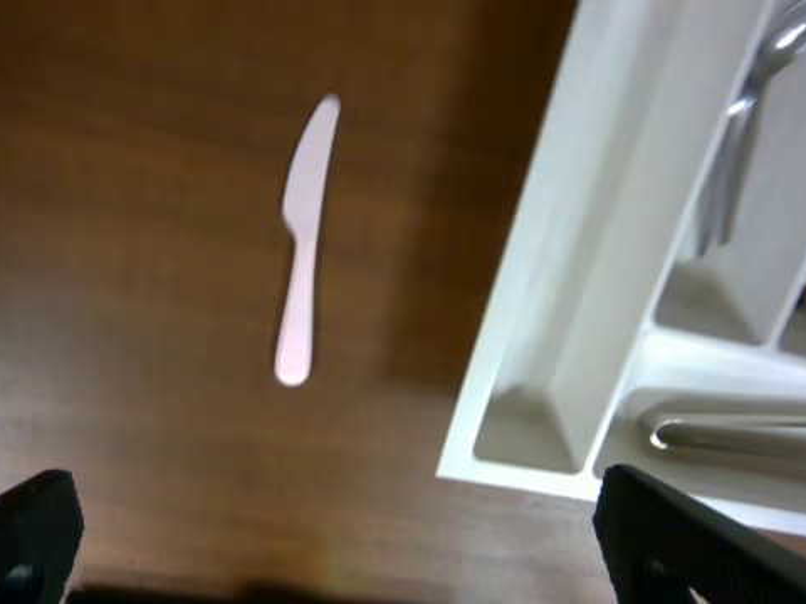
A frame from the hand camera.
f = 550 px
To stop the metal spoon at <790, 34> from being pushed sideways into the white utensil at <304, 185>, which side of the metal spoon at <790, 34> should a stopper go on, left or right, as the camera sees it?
left
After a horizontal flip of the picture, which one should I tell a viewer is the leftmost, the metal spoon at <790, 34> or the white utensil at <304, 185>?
the metal spoon
